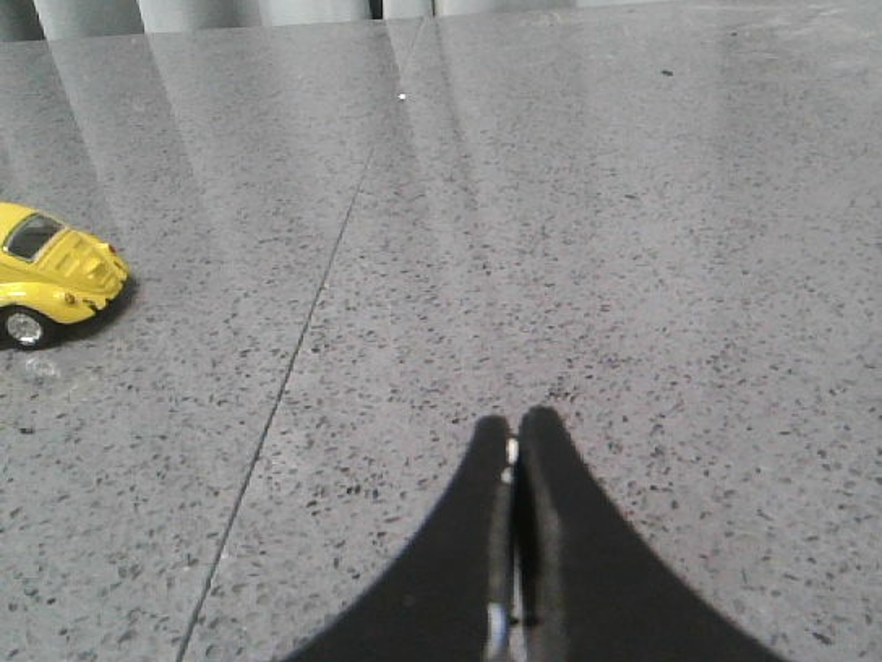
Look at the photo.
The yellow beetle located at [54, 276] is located 221 mm from the end effector's fingertips.
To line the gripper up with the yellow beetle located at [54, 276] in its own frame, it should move 158 mm to the left and 31 mm down.
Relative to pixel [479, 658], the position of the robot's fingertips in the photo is higher.
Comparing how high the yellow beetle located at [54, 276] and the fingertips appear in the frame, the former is higher.
